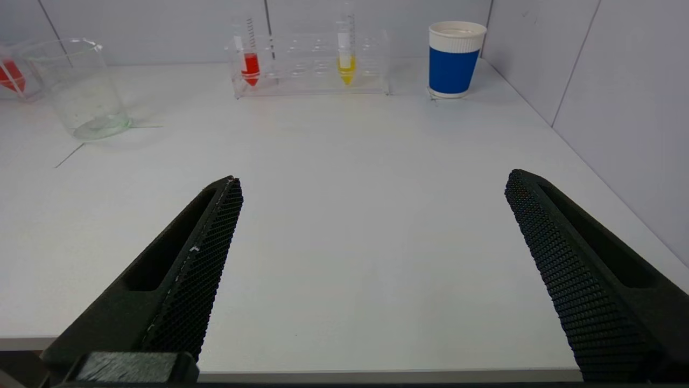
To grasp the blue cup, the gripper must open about 2.5 in.
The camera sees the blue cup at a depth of 17.9 in.
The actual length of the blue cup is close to 4.3 in.
